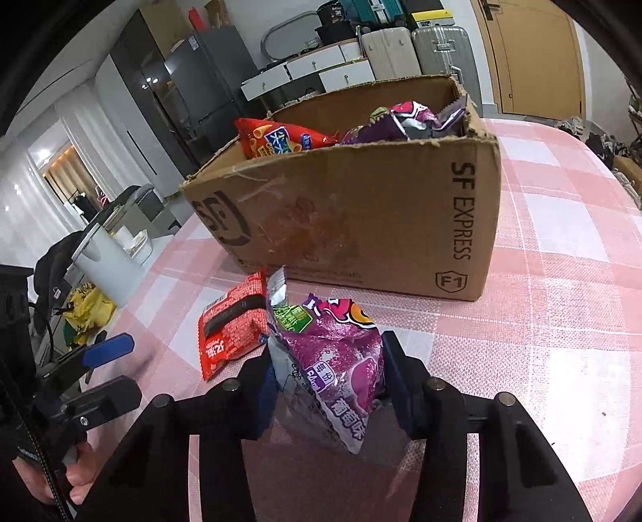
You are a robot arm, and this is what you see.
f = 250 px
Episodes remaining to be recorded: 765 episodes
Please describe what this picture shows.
A black gripper is positioned at a table on which red and purple snack packages lie in front of an open cardboard box holding similar packages, with a room containing suitcases and a dark refrigerator in the background.

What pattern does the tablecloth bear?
The tablecloth bears a pink and white checked pattern.

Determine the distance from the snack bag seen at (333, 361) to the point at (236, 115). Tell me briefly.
Estimated: 219.3 centimetres.

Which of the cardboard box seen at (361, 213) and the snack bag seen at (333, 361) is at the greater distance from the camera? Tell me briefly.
Probably the cardboard box.

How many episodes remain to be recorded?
765 episodes

